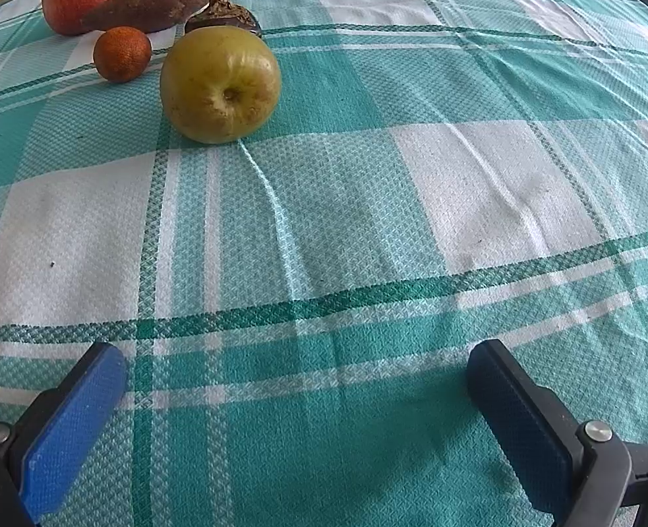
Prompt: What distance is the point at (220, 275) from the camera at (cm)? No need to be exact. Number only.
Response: 13

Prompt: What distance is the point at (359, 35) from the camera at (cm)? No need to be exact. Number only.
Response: 21

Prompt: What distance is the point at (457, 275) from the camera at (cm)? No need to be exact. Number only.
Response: 13

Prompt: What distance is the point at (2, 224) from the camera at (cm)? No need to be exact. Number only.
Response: 13

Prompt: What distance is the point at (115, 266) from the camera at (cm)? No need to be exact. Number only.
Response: 13

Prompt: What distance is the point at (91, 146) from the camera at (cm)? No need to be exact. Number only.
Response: 16

